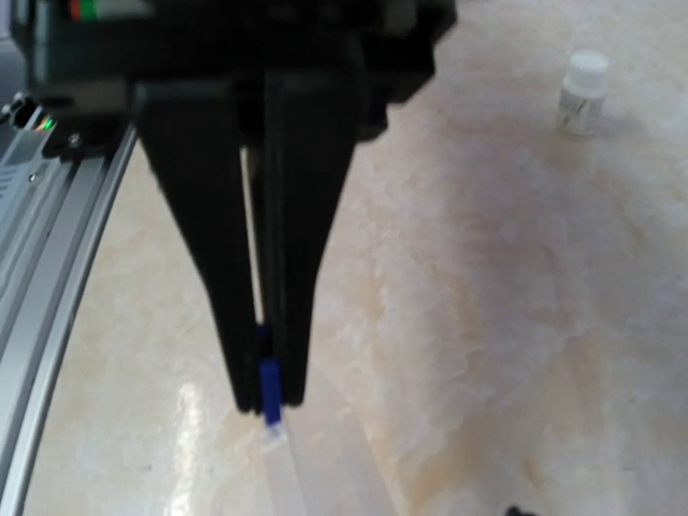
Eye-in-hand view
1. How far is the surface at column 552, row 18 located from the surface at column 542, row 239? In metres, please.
The surface at column 552, row 18 and the surface at column 542, row 239 are 0.338 metres apart.
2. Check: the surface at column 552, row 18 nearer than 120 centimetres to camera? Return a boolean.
True
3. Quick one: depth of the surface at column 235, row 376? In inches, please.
The depth of the surface at column 235, row 376 is 4.8 inches.
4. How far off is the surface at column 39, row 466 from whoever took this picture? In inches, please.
The depth of the surface at column 39, row 466 is 10.1 inches.
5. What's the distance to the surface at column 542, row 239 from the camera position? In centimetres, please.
The surface at column 542, row 239 lies at roughly 33.2 centimetres from the camera.
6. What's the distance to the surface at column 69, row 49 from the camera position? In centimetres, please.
Seen from the camera, the surface at column 69, row 49 lies at a depth of 9.6 centimetres.
